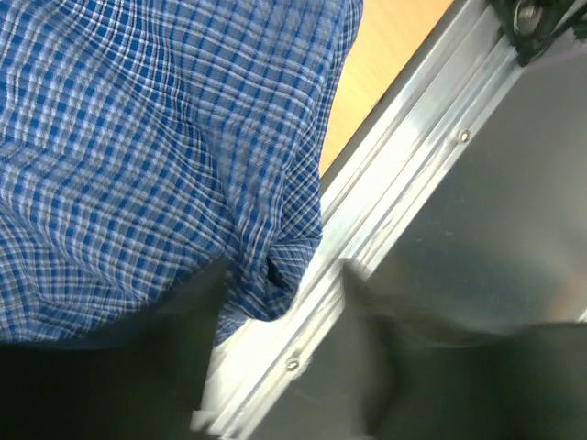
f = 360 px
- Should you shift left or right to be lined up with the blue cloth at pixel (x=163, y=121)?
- Left.
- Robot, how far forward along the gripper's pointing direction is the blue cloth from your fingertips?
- 8.4 cm.
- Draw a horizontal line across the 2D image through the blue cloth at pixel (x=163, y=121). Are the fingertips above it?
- No.
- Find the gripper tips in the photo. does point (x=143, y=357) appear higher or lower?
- Lower.
